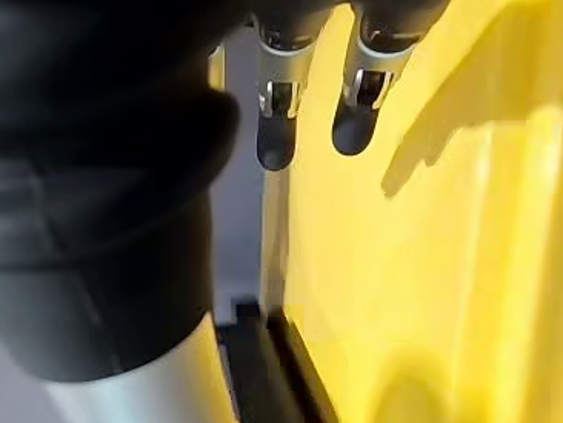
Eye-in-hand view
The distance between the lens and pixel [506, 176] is 14.3 centimetres.
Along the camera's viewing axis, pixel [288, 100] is 16.5 centimetres out.
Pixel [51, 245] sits 6.1 centimetres from the camera.
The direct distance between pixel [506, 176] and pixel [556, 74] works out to 2.9 centimetres.
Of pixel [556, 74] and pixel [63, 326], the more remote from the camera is pixel [556, 74].
